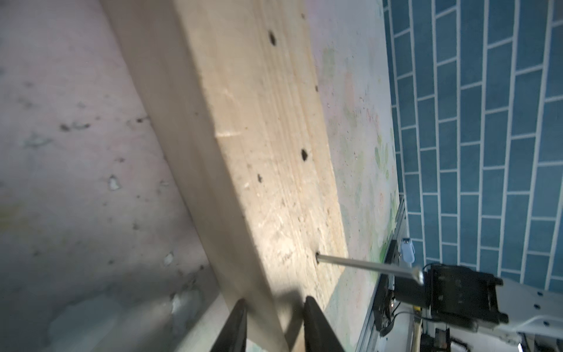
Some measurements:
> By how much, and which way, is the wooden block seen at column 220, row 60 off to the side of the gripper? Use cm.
Left by 1.8 cm.
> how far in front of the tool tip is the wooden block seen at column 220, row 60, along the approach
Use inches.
0.5 in.
